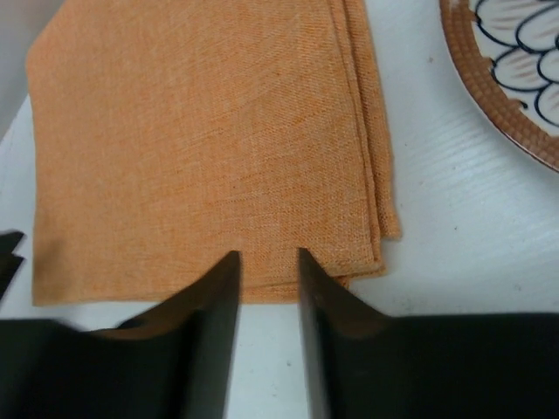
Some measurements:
Tell me how far into the scene the point at (100, 209) sits, measured from the camera.
approximately 37.3 cm

i need the depth for the point at (149, 83)
approximately 31.6 cm

how far away is the point at (196, 298) from the camera in this shot
approximately 9.2 cm

How far off is the point at (492, 45) from whoever took this picture?
approximately 14.1 cm

Tell me the distance from the viewpoint to the point at (532, 226).
approximately 15.4 cm

So how far away from us is the point at (476, 322) in this picture?
approximately 3.3 cm

